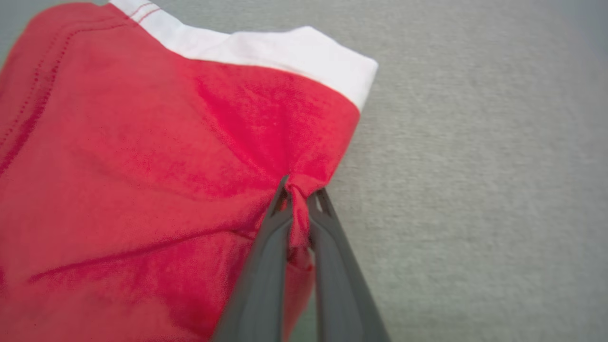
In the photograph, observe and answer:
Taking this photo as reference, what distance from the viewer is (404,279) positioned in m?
0.10

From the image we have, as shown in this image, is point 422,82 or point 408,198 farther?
point 422,82

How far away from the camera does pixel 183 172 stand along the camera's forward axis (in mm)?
117

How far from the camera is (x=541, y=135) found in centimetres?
13.3

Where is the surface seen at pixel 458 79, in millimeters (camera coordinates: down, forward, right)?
(-58, 147, 101)

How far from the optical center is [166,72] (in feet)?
0.51

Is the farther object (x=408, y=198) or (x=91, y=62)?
(x=91, y=62)

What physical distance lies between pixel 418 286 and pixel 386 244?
23 mm

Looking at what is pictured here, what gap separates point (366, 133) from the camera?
0.13m

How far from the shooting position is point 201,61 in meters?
0.16

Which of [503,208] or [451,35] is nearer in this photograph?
[503,208]

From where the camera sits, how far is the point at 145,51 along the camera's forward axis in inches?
6.40

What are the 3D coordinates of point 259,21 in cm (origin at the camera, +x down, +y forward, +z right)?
(-11.3, 17.4, -3.3)

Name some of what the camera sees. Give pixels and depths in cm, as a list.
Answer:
- red garment (142,166): 11.8 cm

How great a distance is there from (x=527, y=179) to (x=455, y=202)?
0.05 meters

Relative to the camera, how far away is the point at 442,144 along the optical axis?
13.1cm

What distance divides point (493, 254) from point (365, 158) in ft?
0.26

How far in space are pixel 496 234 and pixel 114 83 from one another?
0.24m
